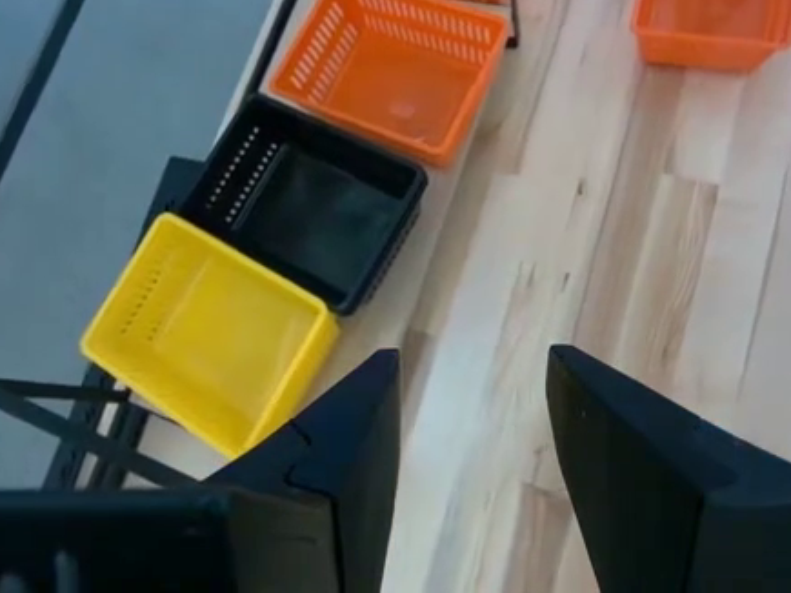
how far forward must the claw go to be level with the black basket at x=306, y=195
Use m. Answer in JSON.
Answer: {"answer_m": 0.362}
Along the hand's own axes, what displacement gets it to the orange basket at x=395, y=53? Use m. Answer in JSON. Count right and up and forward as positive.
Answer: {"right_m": -0.032, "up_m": 0.059, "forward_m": 0.442}
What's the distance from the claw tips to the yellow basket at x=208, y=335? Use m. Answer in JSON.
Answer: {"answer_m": 0.382}
